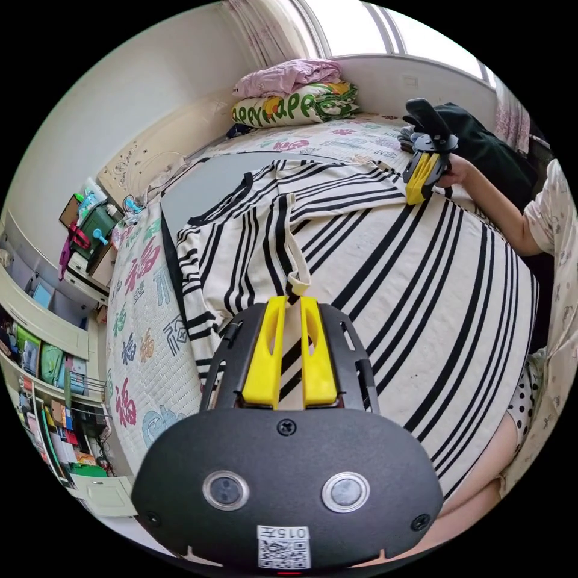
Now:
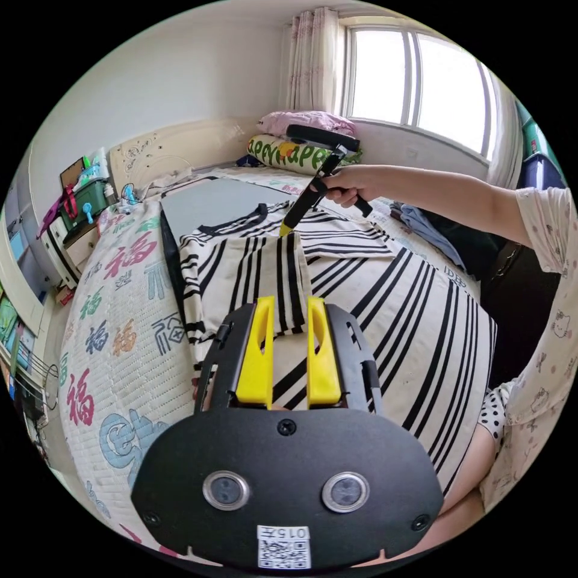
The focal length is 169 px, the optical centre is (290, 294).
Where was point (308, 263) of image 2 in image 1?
[295, 231]
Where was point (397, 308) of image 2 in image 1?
[410, 273]
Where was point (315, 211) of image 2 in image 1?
[304, 164]
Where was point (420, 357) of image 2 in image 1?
[439, 340]
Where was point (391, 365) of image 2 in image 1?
[398, 352]
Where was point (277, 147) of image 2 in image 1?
[261, 107]
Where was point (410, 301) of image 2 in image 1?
[430, 261]
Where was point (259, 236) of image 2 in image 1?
[247, 211]
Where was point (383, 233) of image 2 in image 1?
[391, 171]
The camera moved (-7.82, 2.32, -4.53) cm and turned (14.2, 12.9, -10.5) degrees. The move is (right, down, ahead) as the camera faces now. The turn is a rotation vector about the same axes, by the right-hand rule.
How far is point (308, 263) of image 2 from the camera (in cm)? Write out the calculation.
Same point in image 1: (295, 231)
Lens distortion: small
Corrected for the turn = (295, 231) rotated by (-14.2, -12.9, 10.5) degrees = (265, 273)
Parallax in x = 265 - 308 = -43 px
Pixels from centre = 265 - 290 = -25 px
Depth = (focal length * move right - pixels from centre * move ahead) / parallax = (169 * (-7.82) - (-25) * (-4.53)) / (-43) = (-1321.58 - 113.25) / (-43) = -1434.83 / (-43) = 33.4 cm
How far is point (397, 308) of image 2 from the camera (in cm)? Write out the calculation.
Same point in image 1: (410, 273)
Lens distortion: too large to triangulate
Depth by eye: about 27.0 cm
